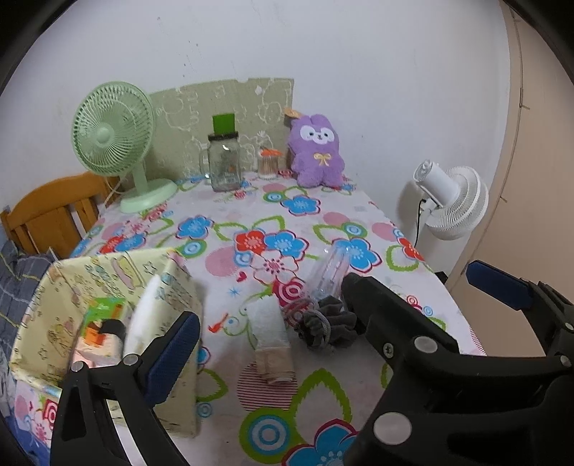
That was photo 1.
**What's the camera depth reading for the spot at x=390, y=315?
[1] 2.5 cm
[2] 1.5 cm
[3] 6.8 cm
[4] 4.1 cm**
[3] 6.8 cm

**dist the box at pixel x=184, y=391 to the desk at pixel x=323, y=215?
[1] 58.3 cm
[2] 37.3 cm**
[2] 37.3 cm

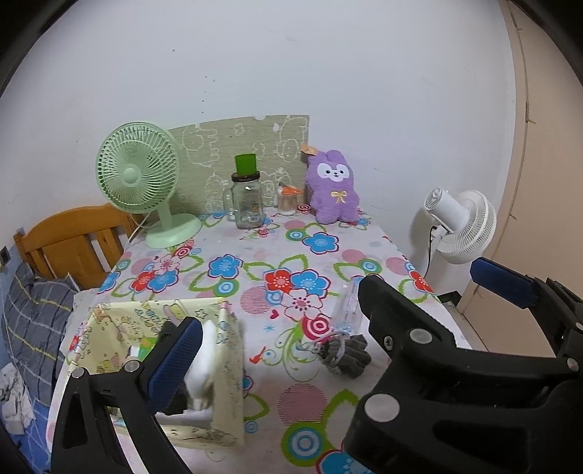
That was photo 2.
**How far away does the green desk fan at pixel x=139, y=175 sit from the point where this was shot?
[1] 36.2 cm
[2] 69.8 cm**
[1] 36.2 cm

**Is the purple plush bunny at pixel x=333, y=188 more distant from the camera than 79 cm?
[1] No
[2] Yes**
[1] No

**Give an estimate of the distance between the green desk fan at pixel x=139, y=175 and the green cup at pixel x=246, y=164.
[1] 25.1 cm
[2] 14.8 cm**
[1] 25.1 cm

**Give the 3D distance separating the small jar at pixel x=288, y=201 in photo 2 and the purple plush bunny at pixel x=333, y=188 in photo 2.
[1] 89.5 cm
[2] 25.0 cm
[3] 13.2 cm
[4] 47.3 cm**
[3] 13.2 cm

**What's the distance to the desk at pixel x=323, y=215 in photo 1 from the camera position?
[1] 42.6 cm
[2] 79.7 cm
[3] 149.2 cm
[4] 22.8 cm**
[1] 42.6 cm

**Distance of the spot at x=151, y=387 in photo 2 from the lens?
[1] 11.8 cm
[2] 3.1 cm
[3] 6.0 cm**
[3] 6.0 cm

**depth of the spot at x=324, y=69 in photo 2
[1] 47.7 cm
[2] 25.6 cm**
[1] 47.7 cm

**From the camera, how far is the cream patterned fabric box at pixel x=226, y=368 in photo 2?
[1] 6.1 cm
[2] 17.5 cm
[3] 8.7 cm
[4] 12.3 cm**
[2] 17.5 cm

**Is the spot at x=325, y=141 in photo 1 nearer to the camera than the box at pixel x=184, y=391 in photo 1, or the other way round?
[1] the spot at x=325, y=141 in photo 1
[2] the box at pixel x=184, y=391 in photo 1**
[2] the box at pixel x=184, y=391 in photo 1

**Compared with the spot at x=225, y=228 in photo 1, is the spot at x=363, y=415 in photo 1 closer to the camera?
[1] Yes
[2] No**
[1] Yes

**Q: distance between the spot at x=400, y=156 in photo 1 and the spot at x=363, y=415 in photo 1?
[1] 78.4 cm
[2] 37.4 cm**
[1] 78.4 cm

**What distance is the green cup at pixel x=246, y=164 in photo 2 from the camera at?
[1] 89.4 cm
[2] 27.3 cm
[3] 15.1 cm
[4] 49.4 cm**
[4] 49.4 cm

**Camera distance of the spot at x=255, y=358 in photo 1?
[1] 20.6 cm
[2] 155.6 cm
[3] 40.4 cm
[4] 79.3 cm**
[1] 20.6 cm

